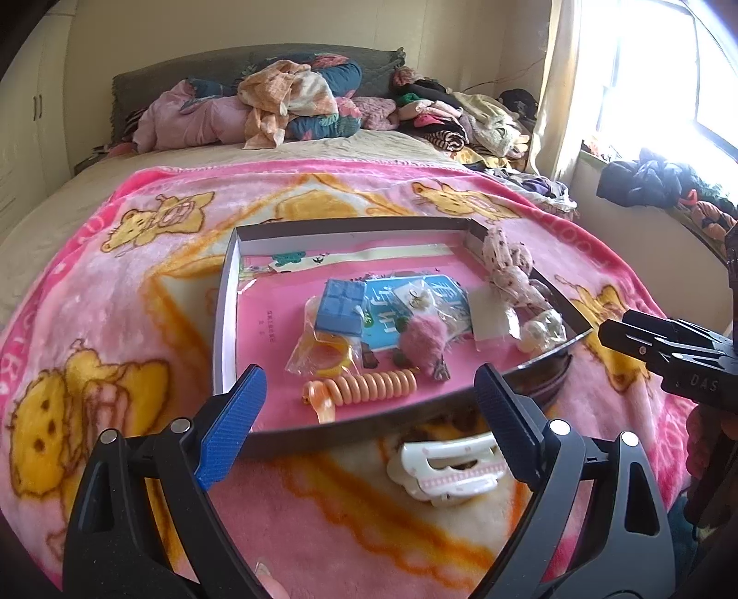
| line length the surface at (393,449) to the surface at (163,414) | 6.0 in. |
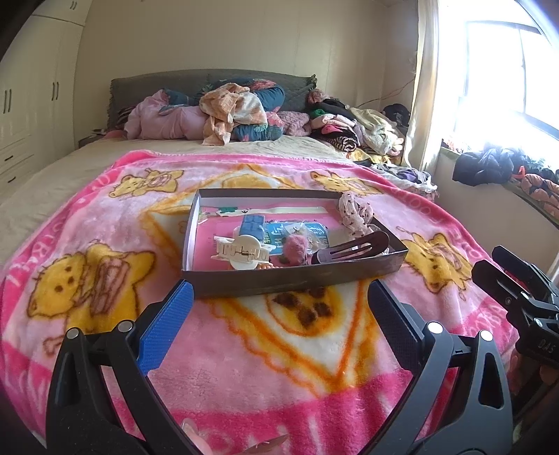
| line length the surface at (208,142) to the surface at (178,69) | 57.4 in. |
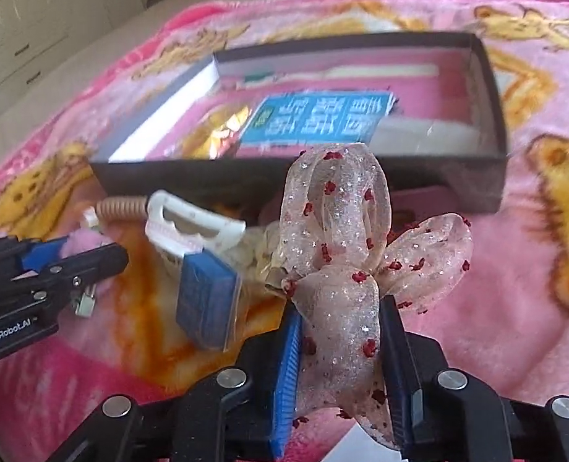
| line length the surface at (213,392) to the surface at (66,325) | 8.0 in. |
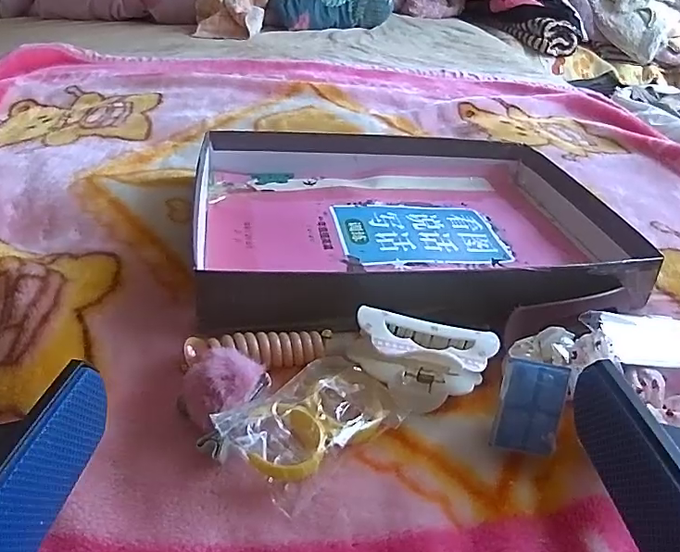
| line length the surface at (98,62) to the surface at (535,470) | 32.2 in. |
